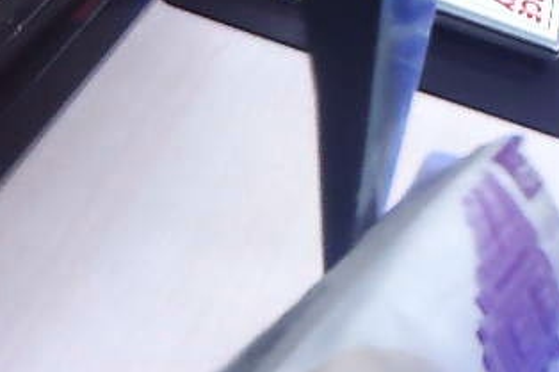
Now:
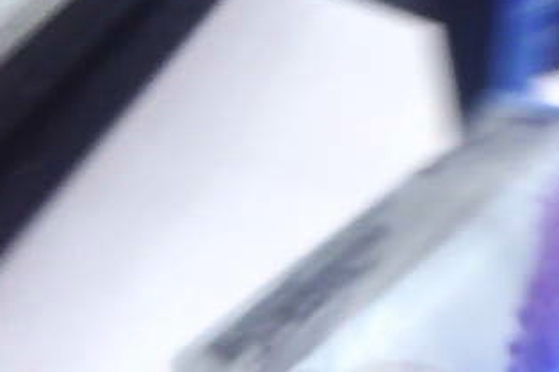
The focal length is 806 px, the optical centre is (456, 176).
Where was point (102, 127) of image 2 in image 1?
out of view
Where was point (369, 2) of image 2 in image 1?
[277, 43]
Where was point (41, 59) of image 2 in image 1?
out of view
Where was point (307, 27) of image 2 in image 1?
[211, 71]
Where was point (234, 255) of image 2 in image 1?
[146, 323]
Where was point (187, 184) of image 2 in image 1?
[88, 248]
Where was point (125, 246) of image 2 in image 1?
[19, 323]
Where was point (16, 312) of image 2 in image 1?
out of view
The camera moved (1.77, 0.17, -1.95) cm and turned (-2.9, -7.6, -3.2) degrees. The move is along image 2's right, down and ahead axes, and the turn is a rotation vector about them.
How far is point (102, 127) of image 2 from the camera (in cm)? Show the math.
In image 1: out of view, so can't triangulate
Depth ≈ 40.3 cm
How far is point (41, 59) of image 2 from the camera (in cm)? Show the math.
In image 1: out of view, so can't triangulate
Depth ≈ 37.1 cm
